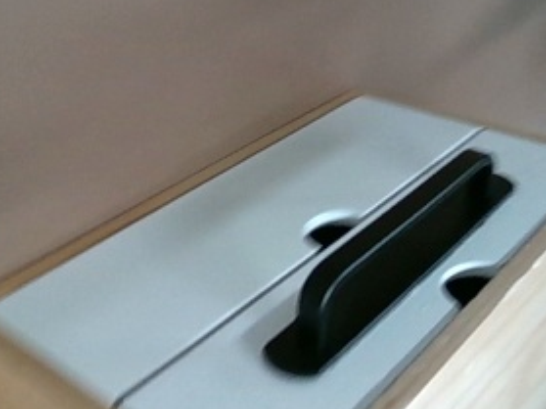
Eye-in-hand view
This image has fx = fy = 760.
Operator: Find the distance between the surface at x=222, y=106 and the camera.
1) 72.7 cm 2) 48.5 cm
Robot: 2
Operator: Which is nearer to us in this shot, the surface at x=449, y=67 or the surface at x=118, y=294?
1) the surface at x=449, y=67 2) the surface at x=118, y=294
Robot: 2
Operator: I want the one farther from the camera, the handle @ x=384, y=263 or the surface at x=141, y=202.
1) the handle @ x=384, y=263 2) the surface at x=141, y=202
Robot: 2
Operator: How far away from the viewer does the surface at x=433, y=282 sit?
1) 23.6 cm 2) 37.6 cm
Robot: 2
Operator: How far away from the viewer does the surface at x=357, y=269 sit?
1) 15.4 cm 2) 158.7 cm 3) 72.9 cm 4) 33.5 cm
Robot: 4
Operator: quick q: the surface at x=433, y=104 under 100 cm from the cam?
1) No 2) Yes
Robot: 2
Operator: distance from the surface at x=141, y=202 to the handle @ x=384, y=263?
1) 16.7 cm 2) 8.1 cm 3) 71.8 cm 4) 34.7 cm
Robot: 1
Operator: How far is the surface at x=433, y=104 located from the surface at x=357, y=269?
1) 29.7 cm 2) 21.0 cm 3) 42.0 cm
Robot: 3
